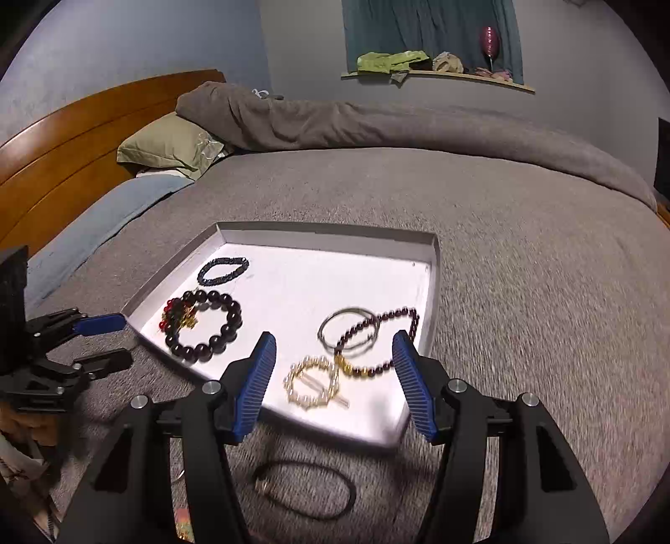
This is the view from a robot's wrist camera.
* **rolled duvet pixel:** (377, 121)
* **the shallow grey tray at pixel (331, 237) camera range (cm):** 28
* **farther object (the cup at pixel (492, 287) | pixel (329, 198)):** No cup in this image.
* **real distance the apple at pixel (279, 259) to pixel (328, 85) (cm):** Apple not visible.
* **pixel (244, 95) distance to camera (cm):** 78
